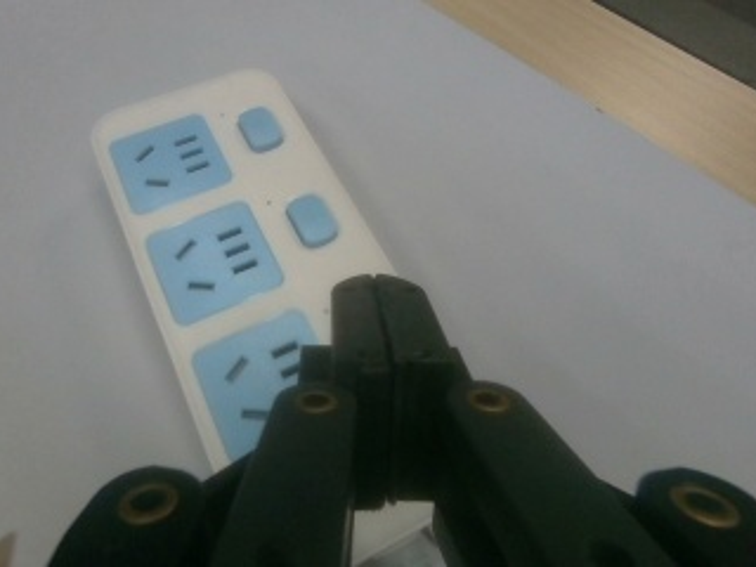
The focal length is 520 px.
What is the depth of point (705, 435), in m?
0.167
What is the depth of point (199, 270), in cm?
15.6
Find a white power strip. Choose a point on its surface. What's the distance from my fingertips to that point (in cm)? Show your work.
Where the fingertips would meet: at (368, 313), depth ≈ 11.2 cm
White power strip: at (246, 230), depth ≈ 16.3 cm
Forward = object depth - fingertip depth = 16.3 - 11.2 = 5.1 cm
Right of the fingertips ≈ -3.4 cm
Down from the fingertips ≈ -2.3 cm
Distance = √(forward² + right² + down²) = √(5.1² + (-3.4)² + (-2.3)²) = 6.5 cm
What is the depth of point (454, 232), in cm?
20.0
